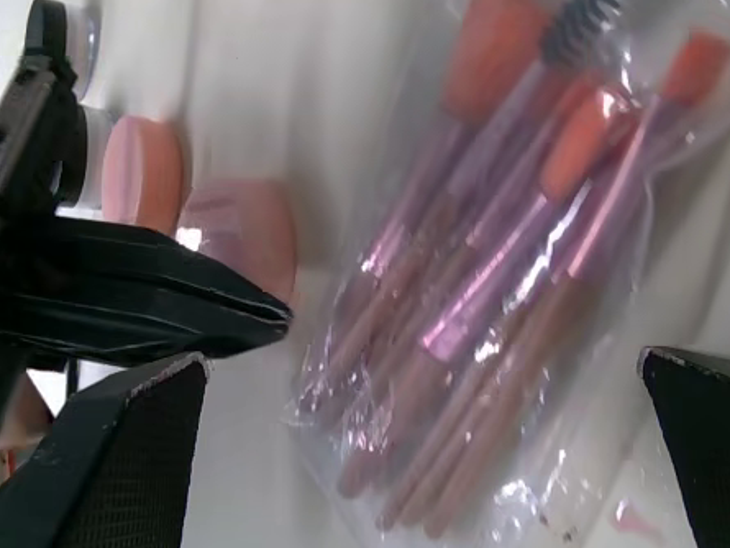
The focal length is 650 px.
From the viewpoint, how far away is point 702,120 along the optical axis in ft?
0.31

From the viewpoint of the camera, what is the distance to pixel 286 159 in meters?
0.19

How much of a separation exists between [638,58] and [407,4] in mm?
65

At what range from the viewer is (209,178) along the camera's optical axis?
9.06 inches

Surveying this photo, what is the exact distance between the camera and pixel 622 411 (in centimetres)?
10.2

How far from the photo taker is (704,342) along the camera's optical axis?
0.09 m

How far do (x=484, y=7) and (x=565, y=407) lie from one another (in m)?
0.08

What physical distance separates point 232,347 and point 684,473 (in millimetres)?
94

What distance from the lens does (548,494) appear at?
0.368 ft

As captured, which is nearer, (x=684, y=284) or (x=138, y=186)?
(x=684, y=284)

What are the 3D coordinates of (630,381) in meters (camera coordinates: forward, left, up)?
(0.101, -0.042, -0.017)

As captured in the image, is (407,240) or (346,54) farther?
(346,54)

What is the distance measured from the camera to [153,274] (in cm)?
14.9

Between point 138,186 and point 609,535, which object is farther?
point 138,186

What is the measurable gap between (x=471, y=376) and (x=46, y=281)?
10.0 cm

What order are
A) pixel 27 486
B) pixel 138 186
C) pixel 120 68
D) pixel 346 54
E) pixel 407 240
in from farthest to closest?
1. pixel 120 68
2. pixel 138 186
3. pixel 346 54
4. pixel 407 240
5. pixel 27 486

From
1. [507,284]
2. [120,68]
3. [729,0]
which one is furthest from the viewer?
[120,68]

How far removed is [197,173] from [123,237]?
8.8cm

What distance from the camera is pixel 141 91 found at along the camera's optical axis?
286mm

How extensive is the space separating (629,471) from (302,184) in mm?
115

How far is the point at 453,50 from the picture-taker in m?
0.14

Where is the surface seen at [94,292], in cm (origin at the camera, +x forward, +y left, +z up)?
(14.7, 6.2, -0.4)

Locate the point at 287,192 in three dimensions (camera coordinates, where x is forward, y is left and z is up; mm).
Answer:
(188, 22, 23)
